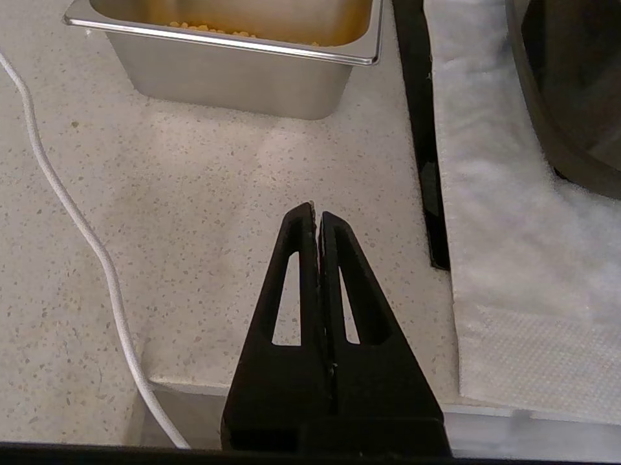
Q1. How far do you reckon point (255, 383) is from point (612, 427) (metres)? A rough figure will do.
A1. ~0.32 metres

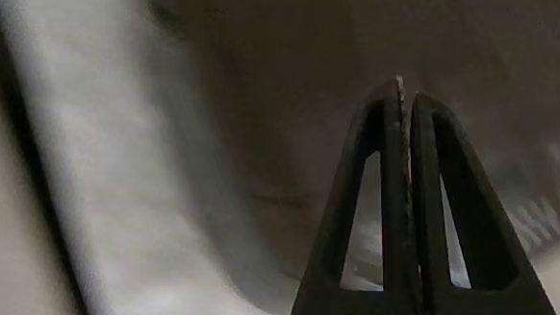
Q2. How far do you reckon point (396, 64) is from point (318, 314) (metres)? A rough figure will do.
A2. ~0.28 metres

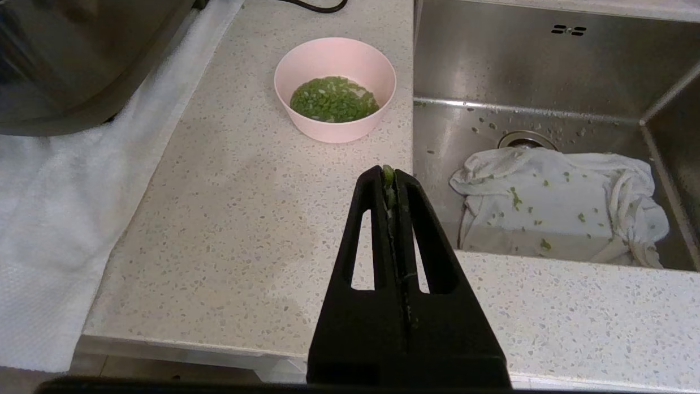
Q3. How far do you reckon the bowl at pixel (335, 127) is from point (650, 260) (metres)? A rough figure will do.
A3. ~0.50 metres

